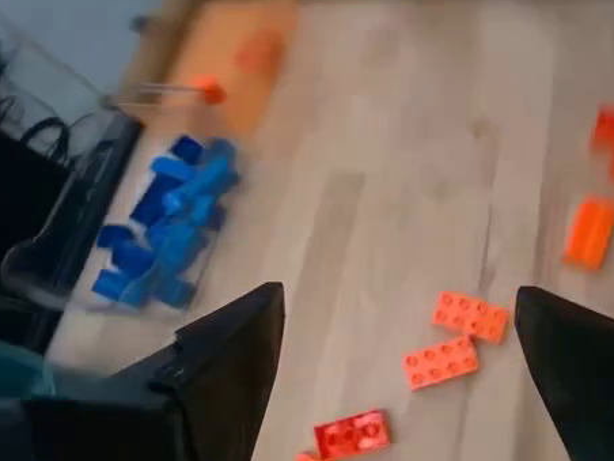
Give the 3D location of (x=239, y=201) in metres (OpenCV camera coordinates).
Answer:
(-0.079, -0.035, 0.550)

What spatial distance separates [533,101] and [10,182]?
1.591m

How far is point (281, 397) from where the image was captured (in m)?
0.441

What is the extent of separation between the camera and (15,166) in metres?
1.540

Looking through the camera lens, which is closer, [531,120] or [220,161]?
[531,120]

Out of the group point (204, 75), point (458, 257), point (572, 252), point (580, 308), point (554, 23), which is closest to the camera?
point (580, 308)

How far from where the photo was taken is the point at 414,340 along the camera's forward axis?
41.2 cm

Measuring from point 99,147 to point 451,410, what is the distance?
54.0cm

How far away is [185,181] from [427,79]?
31.6 cm

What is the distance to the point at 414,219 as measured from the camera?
0.458m

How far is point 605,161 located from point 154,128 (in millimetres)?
552

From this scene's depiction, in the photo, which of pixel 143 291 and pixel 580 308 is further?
pixel 143 291

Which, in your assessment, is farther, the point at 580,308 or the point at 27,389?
the point at 27,389

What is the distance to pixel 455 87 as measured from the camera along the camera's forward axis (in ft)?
1.639

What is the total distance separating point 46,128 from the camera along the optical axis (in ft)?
6.820

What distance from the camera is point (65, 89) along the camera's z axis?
213.9 centimetres

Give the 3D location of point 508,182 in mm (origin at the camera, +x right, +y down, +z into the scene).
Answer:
(209, -50, 435)

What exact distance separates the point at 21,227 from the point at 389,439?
60.23 inches

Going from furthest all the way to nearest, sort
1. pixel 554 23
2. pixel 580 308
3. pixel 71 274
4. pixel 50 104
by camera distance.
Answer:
1. pixel 50 104
2. pixel 71 274
3. pixel 554 23
4. pixel 580 308

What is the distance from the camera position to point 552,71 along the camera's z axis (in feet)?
1.518

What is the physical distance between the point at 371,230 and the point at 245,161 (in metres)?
0.197

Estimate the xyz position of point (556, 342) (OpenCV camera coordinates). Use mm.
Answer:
(50, 22, 82)

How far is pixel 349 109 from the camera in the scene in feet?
1.782
